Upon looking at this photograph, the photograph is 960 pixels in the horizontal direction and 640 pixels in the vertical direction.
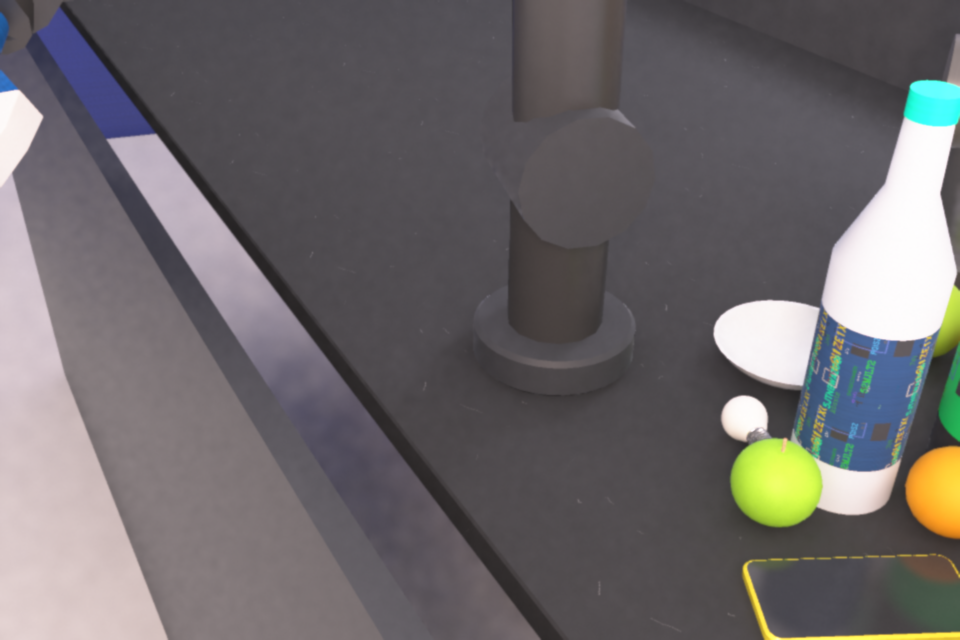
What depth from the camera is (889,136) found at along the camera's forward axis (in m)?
1.31

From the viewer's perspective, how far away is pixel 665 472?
775mm

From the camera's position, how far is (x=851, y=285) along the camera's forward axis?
2.150 ft

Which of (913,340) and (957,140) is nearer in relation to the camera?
(913,340)

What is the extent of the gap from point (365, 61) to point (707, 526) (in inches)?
39.79

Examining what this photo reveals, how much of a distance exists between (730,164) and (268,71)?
67.5 cm

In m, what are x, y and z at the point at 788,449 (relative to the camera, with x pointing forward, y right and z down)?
(0.711, 0.211, 0.089)

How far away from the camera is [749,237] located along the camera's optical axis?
42.63 inches

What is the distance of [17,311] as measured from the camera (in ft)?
8.08

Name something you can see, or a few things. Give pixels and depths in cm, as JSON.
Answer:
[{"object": "bowl", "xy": [769, 340], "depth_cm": 91.6}, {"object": "bulb", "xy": [745, 420], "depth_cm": 78.4}]

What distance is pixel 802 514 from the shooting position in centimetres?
70.3

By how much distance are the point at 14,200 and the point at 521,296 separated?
8.273ft

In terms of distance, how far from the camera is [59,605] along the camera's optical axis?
5.626 ft

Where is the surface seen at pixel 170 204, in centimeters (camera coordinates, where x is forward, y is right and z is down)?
(293.3, -87.4, -32.6)

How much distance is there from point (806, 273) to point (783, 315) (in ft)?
0.37

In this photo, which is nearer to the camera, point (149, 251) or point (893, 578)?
point (893, 578)

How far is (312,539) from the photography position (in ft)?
1.80

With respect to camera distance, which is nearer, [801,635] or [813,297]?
[801,635]
